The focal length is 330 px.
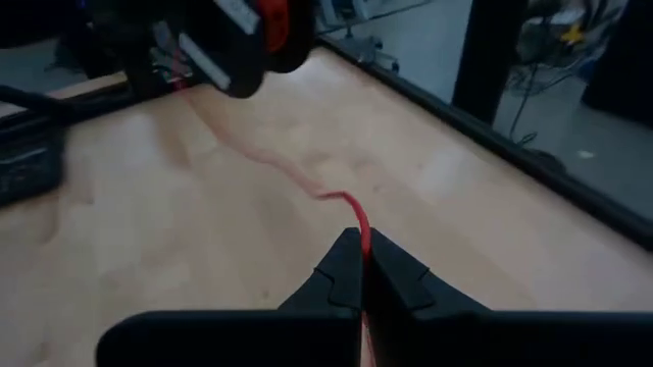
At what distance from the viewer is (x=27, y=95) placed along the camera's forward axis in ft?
1.745

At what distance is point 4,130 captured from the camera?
0.542 m

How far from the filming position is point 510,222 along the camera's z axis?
35.1 centimetres

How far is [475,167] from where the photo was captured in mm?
416

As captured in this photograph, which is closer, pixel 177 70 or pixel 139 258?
pixel 139 258

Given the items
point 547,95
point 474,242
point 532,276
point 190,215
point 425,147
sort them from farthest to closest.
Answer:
1. point 547,95
2. point 425,147
3. point 190,215
4. point 474,242
5. point 532,276

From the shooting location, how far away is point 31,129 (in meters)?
0.549

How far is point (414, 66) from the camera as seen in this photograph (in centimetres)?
242.0

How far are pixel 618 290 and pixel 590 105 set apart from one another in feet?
6.447

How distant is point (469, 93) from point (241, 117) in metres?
0.761

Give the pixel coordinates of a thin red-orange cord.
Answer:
(365, 224)

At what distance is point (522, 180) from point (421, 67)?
223.5cm

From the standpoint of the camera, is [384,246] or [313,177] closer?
[384,246]

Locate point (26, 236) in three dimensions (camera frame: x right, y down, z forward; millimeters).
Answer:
(-367, 61, 397)

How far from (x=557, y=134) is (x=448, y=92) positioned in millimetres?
688

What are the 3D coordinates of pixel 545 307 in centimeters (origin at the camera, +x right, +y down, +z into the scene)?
(18.6, 10.5, 28.4)

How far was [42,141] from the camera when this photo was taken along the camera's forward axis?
1.717ft

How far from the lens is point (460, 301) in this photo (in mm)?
61

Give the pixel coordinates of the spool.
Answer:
[267, 23]
